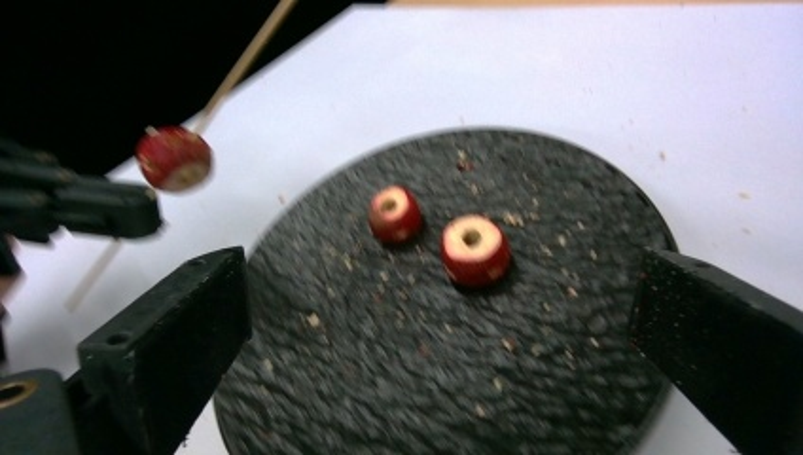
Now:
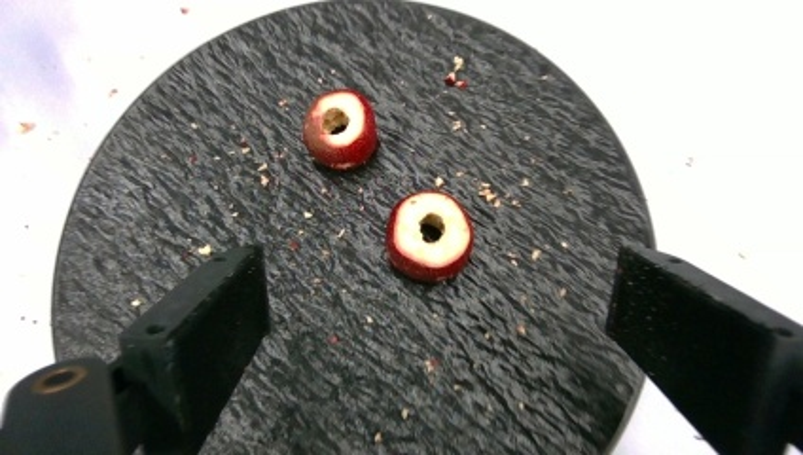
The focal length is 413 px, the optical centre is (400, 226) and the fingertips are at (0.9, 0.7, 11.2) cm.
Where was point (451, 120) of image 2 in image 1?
[470, 189]
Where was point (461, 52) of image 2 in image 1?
[461, 149]
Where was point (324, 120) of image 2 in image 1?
[381, 208]
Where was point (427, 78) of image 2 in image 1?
[446, 172]
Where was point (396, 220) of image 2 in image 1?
[444, 243]
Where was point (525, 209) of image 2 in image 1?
[544, 221]
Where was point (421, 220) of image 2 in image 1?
[461, 234]
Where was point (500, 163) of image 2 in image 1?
[514, 199]
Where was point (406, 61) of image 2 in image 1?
[429, 168]
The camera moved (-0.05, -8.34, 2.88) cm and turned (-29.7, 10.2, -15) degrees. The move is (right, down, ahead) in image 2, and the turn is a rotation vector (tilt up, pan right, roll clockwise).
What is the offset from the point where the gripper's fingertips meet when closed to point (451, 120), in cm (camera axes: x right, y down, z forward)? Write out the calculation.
In image 1: (470, 189)
Lens distortion: small
Corrected for the turn = (470, 189) rotated by (29.7, -10.2, 15) degrees = (442, -41)
Disparity in y = -41 − 120 = -161 px
Pixels from centre = -41 − 226 = -267 px
Depth = (focal length × move down − pixels from centre × move ahead) ÷ disparity = (413 × (-8.34) − (-267) × 2.88) ÷ (-161) = (-3444.42 − (-768.96)) ÷ (-161) = -2675.46 ÷ (-161) = 16.6 cm
Right of the camera = (x − centre x) × depth ÷ focal length = (451 − 400) × 16.6 ÷ 413 = 2.0 cm
Down from the camera = (y − centre y) × depth ÷ focal length = (120 − 226) × 16.6 ÷ 413 = -4.3 cm
From the fingertips = (right, down, depth) − fingertips = (2.0, -4.3, 16.6) − (0.9, 0.7, 11.2) = (1.1, -5.0, 5.4) cm
Between the fingers? no
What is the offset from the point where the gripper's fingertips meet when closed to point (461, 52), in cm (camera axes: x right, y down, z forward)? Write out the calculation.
In image 1: (461, 149)
Lens distortion: small
Corrected for the turn = (461, 149) rotated by (29.7, -10.2, 15) degrees = (448, -101)
Disparity in y = -101 − 52 = -153 px
Pixels from centre = -101 − 226 = -327 px
Depth = (focal length × move down − pixels from centre × move ahead) ÷ disparity = (413 × (-8.34) − (-327) × 2.88) ÷ (-153) = (-3444.42 − (-941.76)) ÷ (-153) = -2502.66 ÷ (-153) = 16.4 cm
Right of the camera = (x − centre x) × depth ÷ focal length = (461 − 400) × 16.4 ÷ 413 = 2.4 cm
Down from the camera = (y − centre y) × depth ÷ focal length = (52 − 226) × 16.4 ÷ 413 = -6.9 cm
From the fingertips = (right, down, depth) − fingertips = (2.4, -6.9, 16.4) − (0.9, 0.7, 11.2) = (1.5, -7.6, 5.2) cm
Between the fingers? no
